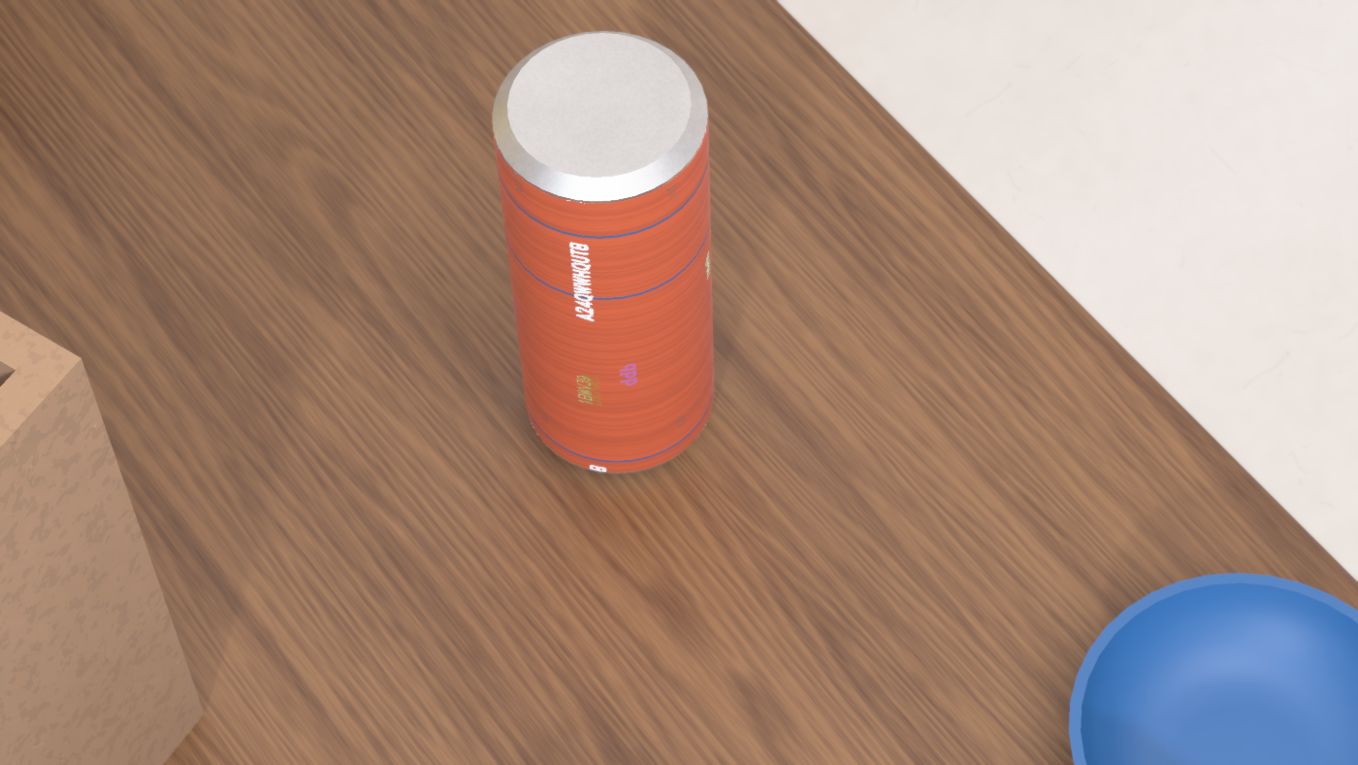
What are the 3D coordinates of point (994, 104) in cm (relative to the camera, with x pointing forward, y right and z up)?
(202.1, 21.7, 19.1)

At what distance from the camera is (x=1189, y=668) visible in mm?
775

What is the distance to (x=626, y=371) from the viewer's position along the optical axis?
77.1cm

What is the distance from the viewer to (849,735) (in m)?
0.773

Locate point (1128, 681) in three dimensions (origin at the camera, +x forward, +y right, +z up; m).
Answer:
(0.768, 0.117, -0.078)

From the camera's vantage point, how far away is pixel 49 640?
0.686m

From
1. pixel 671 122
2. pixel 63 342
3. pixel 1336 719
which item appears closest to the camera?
pixel 671 122

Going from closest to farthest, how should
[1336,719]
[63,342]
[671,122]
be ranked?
[671,122] < [1336,719] < [63,342]

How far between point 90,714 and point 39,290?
178 mm

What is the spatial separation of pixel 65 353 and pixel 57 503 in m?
0.039

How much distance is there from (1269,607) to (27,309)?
0.362 metres

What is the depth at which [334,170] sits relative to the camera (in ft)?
2.884

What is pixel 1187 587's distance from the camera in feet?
2.520

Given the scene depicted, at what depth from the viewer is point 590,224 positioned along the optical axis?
0.717m

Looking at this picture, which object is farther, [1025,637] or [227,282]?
[227,282]

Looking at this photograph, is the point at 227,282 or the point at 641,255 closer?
the point at 641,255

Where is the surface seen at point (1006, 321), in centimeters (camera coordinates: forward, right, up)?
(84.4, 9.4, 1.7)

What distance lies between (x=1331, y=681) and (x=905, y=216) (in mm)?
190

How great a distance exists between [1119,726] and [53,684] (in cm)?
27.1

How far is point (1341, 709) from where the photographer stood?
767 mm

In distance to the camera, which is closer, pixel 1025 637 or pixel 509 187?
pixel 509 187

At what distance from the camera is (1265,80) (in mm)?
2028

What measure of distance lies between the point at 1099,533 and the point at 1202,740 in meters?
0.068
